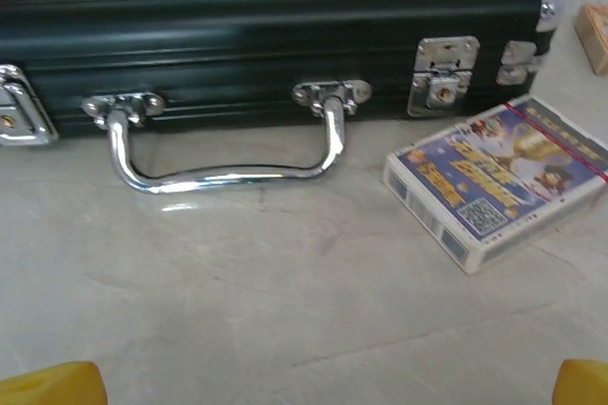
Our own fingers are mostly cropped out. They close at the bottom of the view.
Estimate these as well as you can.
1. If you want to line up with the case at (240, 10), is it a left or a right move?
left
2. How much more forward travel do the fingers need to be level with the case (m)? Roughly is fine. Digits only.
0.13
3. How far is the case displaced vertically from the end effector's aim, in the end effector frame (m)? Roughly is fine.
0.07 up
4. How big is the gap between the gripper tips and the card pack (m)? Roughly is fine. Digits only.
0.13
